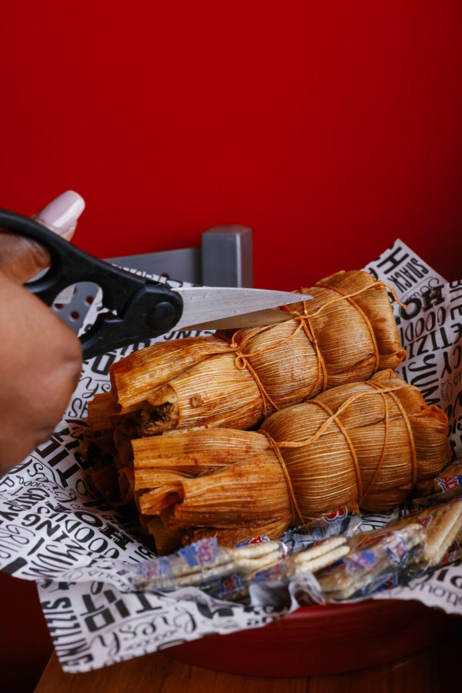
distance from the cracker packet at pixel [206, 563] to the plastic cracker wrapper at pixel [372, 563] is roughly 85 mm
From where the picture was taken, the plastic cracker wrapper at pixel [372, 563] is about 510 mm away.
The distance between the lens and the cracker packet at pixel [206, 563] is 506 mm.
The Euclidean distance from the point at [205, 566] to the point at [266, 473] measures 83 mm.
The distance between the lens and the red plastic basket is 493 mm.
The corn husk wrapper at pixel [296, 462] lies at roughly 579 mm from the camera.
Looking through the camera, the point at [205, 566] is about 507 mm away.
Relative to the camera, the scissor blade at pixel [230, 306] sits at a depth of 576 mm.
